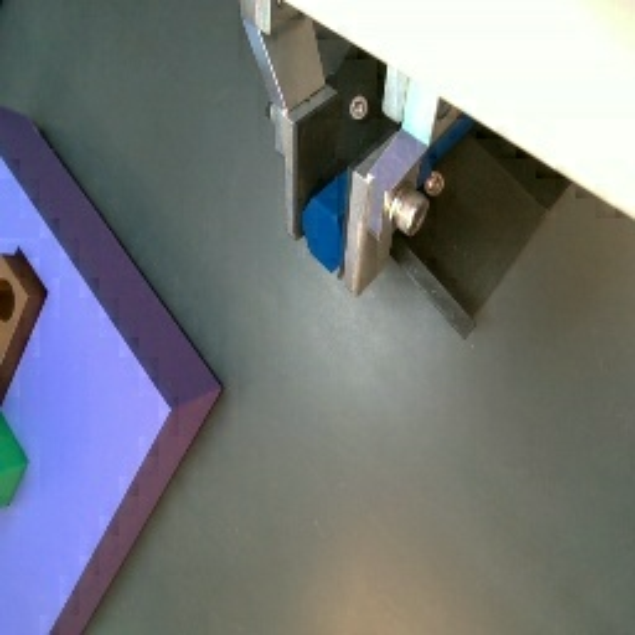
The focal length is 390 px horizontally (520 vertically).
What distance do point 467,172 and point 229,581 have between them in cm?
23.9

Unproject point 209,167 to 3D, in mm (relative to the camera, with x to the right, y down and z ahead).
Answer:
(-65, -75, 253)

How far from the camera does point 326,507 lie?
23.4 centimetres

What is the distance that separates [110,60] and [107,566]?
26.8 centimetres

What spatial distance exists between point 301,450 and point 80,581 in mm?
150

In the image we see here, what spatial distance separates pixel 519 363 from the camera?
0.20m

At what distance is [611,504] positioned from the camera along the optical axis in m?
0.18

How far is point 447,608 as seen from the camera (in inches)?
8.34

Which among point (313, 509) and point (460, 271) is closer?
point (460, 271)

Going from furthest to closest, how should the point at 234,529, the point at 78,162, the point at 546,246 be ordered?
the point at 78,162, the point at 234,529, the point at 546,246

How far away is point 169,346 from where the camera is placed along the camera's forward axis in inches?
9.42

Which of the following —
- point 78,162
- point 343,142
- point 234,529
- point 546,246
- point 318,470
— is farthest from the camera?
point 78,162

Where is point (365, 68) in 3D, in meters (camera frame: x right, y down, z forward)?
(0.030, -0.102, 0.209)

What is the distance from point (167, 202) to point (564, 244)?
9.32 inches

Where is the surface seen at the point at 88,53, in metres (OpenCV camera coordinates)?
(-0.164, -0.148, 0.284)

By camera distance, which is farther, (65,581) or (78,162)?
(78,162)

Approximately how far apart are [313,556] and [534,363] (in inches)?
5.94

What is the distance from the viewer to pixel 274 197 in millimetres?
238

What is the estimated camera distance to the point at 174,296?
265mm

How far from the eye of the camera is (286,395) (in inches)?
9.45

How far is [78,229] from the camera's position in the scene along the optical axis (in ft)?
0.82

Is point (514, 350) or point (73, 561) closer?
point (514, 350)

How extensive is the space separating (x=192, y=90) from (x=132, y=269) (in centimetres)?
9.9
